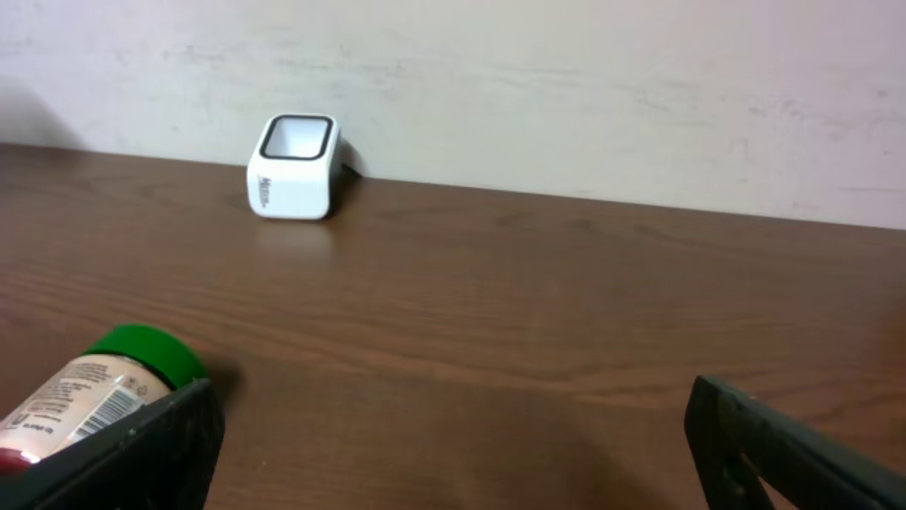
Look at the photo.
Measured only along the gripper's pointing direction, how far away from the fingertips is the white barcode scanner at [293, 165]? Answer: 404 mm
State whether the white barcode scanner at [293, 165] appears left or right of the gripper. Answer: left
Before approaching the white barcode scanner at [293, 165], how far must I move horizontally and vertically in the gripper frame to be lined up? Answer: 166 mm to the left; 45 mm down
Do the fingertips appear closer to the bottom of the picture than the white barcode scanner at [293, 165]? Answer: yes
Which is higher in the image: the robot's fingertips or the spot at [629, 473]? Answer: the robot's fingertips
